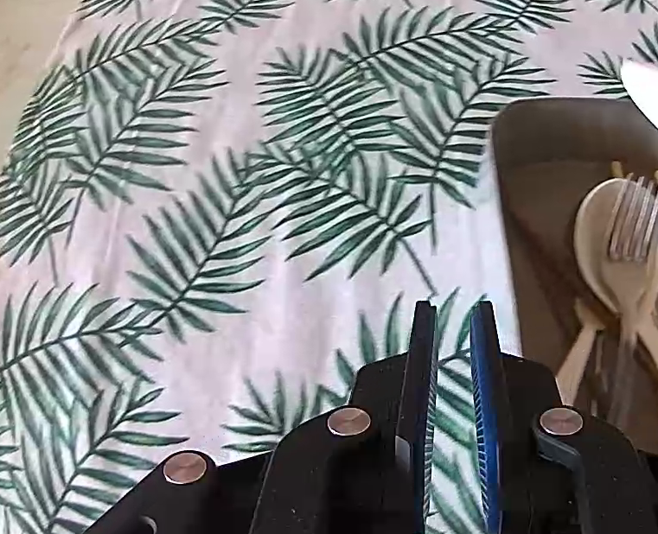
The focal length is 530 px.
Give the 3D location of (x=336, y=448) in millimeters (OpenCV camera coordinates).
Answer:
(0, 29, 81)

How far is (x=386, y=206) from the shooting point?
10.70 inches

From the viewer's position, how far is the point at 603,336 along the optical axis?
0.739 ft

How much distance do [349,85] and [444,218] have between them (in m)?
0.10

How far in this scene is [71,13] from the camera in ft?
1.22

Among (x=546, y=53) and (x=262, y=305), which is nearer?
(x=262, y=305)

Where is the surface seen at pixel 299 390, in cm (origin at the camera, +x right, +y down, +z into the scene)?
(-1.5, 5.6, 23.8)

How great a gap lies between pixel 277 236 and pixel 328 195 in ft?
0.11

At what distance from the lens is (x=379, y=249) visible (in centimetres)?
26.2

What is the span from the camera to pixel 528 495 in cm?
7.1

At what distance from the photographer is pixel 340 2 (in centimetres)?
34.2

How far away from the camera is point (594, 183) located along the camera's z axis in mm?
260

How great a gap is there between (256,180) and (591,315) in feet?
0.61

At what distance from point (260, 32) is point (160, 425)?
0.25 m

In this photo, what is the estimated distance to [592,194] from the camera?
21.9 cm

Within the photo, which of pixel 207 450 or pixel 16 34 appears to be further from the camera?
pixel 16 34

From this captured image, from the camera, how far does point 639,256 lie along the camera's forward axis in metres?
0.22

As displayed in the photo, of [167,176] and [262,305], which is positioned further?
[167,176]

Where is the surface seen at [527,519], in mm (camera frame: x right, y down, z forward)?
(26, 38, 68)

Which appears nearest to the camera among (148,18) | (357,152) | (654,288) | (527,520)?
(527,520)

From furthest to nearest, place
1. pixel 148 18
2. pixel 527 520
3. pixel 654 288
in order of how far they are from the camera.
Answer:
1. pixel 148 18
2. pixel 654 288
3. pixel 527 520

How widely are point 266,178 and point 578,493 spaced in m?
0.24
